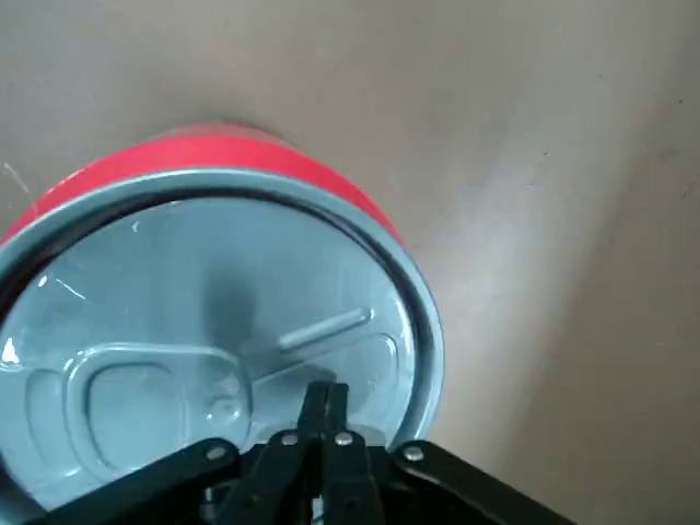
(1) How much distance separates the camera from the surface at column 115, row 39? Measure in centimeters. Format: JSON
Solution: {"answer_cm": 27.7}
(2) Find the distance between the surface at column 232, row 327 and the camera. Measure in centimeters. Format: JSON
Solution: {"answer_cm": 14.5}
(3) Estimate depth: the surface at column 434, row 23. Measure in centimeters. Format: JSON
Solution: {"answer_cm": 32.7}
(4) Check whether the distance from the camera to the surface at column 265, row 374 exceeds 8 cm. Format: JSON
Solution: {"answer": true}
